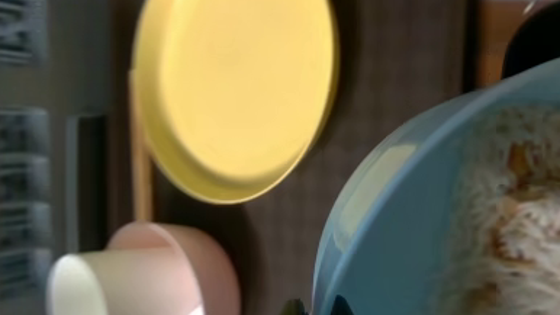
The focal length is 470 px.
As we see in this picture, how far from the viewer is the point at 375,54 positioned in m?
0.264

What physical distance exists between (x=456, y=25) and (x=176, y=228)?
228mm

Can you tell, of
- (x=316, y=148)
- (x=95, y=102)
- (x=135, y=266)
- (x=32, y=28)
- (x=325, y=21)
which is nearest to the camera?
(x=325, y=21)

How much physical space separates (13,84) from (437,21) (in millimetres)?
326

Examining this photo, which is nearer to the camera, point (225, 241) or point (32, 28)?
point (225, 241)

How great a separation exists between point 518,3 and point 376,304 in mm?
169

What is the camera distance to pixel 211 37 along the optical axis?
0.331 m

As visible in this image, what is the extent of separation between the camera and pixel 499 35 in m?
0.220

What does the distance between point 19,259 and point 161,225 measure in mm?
151

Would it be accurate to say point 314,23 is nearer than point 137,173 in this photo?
Yes

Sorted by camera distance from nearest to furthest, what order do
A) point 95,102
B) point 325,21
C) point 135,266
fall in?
point 325,21 < point 135,266 < point 95,102

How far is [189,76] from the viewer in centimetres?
35.0

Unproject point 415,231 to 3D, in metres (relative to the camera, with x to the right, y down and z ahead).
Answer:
(0.035, 0.019, 0.119)

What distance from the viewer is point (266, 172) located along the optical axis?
311mm

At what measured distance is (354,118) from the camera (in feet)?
0.901

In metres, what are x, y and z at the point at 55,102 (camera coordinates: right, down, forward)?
(-0.189, -0.046, 0.408)

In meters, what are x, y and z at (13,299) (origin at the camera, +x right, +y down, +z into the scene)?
(-0.218, 0.117, 0.394)

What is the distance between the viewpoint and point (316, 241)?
0.295m

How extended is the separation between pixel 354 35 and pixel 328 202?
0.101 meters

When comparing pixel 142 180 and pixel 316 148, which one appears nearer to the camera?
pixel 316 148

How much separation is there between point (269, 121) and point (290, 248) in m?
0.085

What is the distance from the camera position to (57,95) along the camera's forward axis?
40.9 cm

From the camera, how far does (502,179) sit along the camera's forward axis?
11.8cm
